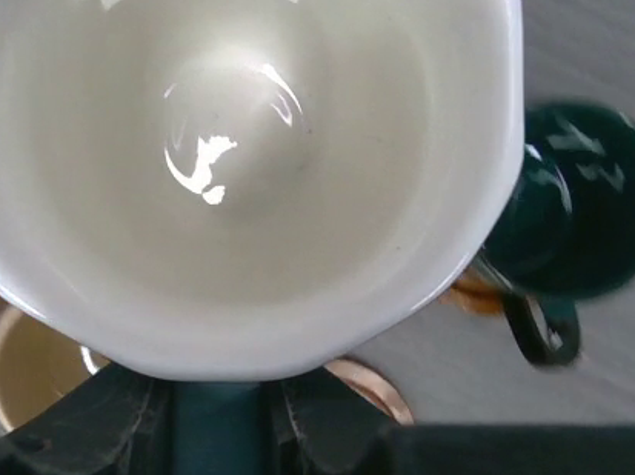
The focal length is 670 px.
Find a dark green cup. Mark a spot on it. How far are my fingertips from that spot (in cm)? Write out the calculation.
Where the fingertips would meet: at (219, 319), depth: about 14.9 cm
Dark green cup: at (578, 234), depth: about 34.9 cm
Ahead = object depth - fingertip depth = 34.9 - 14.9 = 20.0 cm
Right of the fingertips: about 18.5 cm
Down from the fingertips: about -2.0 cm
Total distance = sqrt(ahead^2 + right^2 + down^2) = sqrt(20.0^2 + 18.5^2 + (-2.0)^2) = 27.3 cm
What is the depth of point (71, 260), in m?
0.103
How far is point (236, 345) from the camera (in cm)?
9.6
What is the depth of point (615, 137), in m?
0.293
